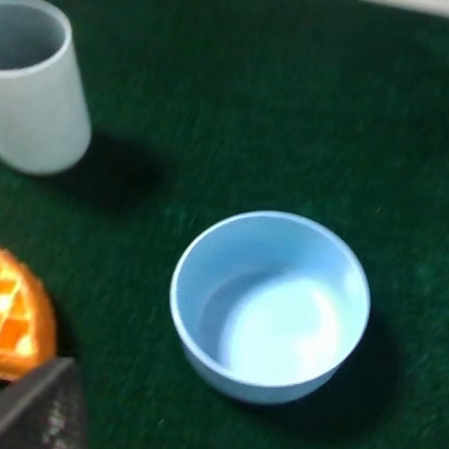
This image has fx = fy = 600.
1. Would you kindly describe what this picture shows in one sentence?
An empty pale blue bowl sits on a dark green cloth-like surface, with a whitish cup at the upper left and part of a bright orange object at the left edge, near a dark gripper finger.
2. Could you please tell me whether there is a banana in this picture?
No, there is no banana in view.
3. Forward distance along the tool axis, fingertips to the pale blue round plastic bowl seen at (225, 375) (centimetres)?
17.1
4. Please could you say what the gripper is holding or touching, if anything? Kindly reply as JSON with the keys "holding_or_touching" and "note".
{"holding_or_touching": "unclear", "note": "the dark finger at the lower left is right beside an orange object, but contact can't be confirmed"}
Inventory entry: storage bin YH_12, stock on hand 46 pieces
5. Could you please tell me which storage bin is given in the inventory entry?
The storage bin given is YH_12.
